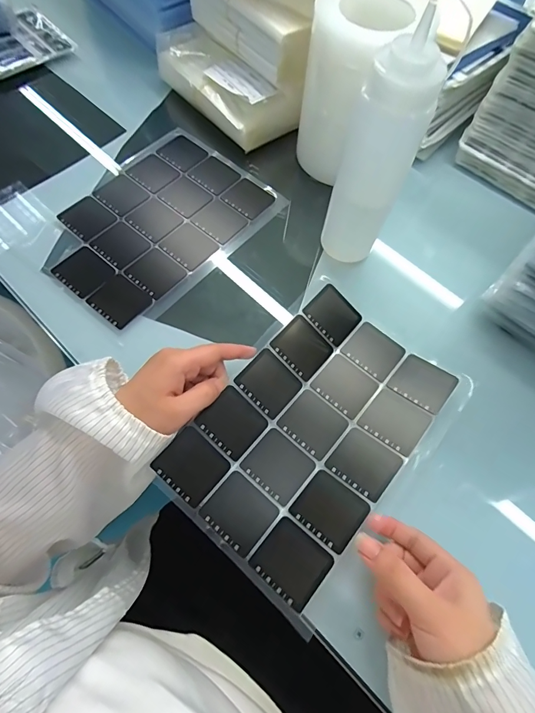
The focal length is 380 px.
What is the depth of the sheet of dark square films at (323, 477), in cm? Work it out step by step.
Edges: (454, 375), (278, 610)
Physical size ~ 27.9 cm
Size in the image = sqrt((454 - 278)**2 + (610 - 375)**2) = 294 px
Depth = focal length * physical size / size in the image = 380 * 27.9 / 294 = 36.1 cm
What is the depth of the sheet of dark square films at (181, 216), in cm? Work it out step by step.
Edges: (73, 293), (231, 160)
Physical size ~ 25.3 cm
Size in the image = sqrt((231 - 73)**2 + (293 - 160)**2) = 207 px
Depth = focal length * physical size / size in the image = 380 * 25.3 / 207 = 46.4 cm
